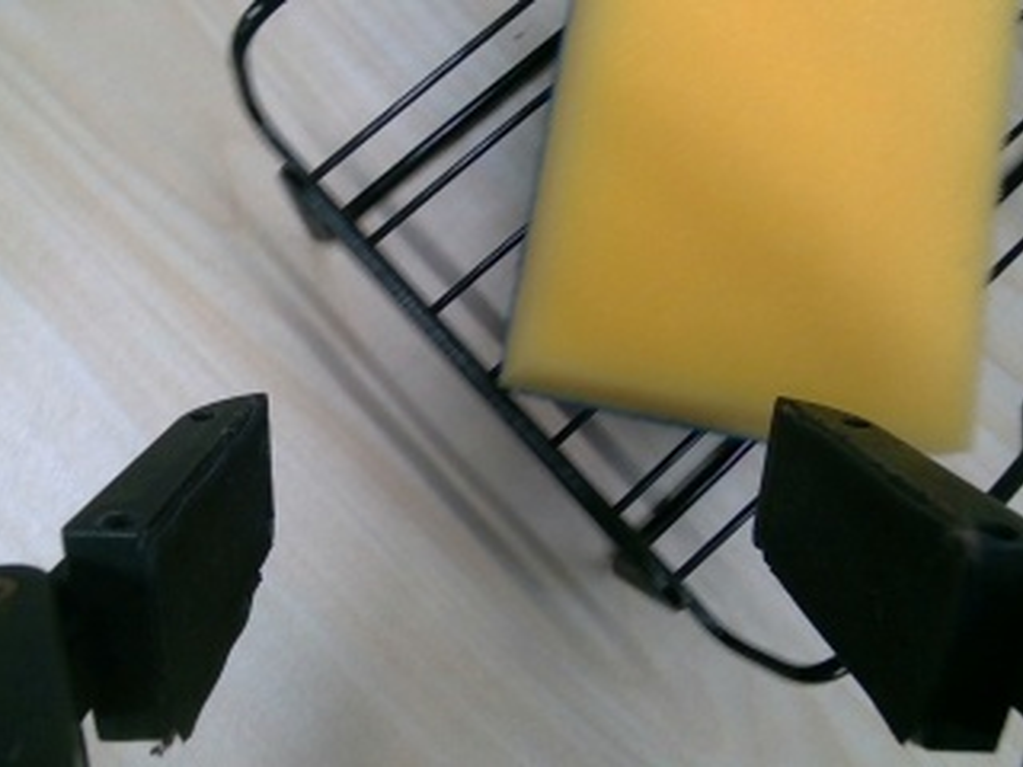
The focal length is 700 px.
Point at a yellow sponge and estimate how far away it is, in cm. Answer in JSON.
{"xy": [756, 263], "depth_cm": 10.8}
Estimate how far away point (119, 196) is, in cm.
16.6
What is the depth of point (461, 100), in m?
0.173
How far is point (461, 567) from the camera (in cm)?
16.2
